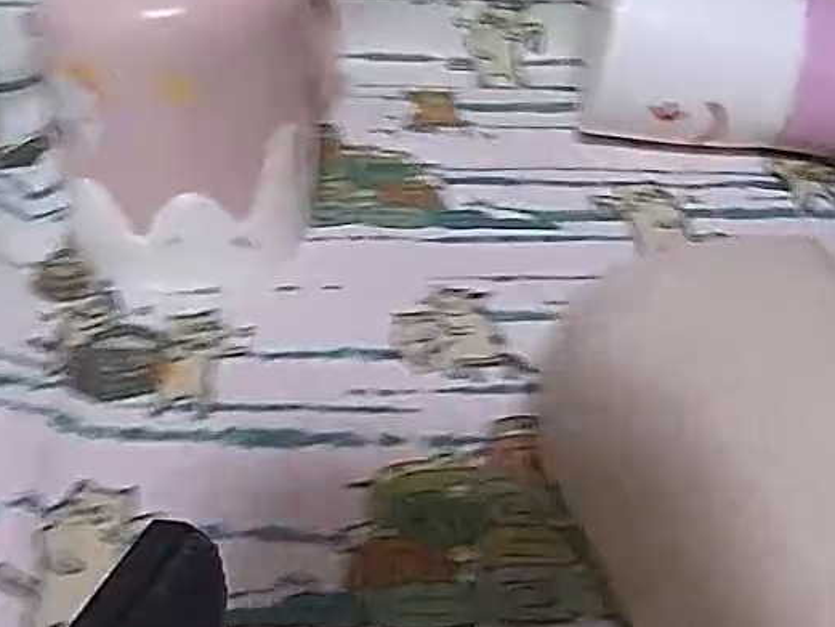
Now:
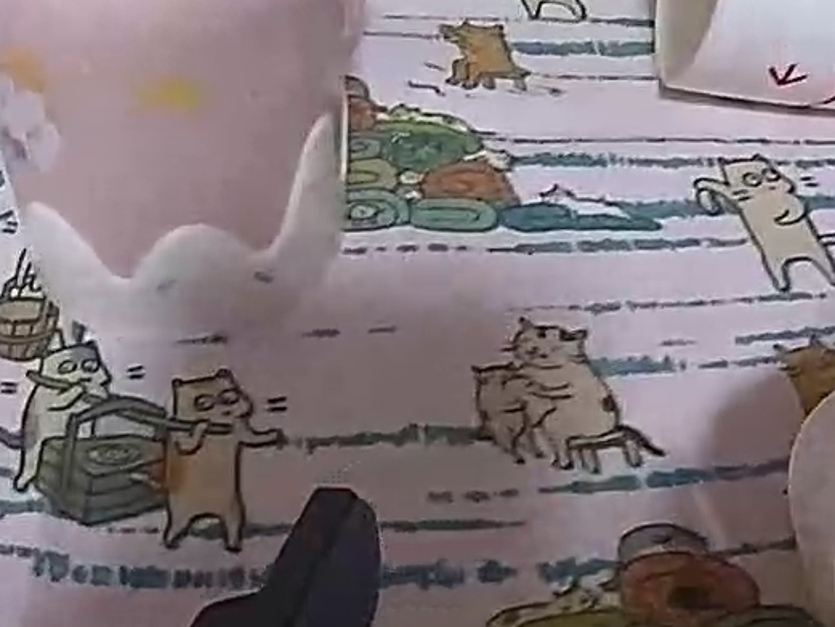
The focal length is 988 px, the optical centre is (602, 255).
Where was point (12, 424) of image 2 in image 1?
[47, 337]
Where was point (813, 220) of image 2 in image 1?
[690, 225]
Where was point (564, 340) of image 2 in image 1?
[469, 298]
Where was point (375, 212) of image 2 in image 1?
[336, 215]
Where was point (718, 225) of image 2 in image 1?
[607, 227]
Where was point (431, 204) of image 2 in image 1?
[380, 210]
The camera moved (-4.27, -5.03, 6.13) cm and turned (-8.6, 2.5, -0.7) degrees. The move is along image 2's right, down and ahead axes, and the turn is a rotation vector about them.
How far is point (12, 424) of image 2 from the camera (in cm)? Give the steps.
In image 1: (47, 337)
Lens distortion: too large to triangulate
Depth ≈ 17.8 cm
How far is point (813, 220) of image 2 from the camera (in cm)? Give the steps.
In image 1: (690, 225)
Lens distortion: small
With the camera's turn undone = (690, 225) rotated by (8.6, -2.5, 0.7) degrees = (649, 76)
Shift in x = 649 - 813 = -164 px
Pixels from centre = 649 - 602 = 47 px
Depth = (focal length × move right - pixels from centre × move ahead) / shift = (988 × (-4.27) - 47 × 6.13) / (-164) = (-4218.76 - 288.11) / (-164) = -4506.87 / (-164) = 27.5 cm
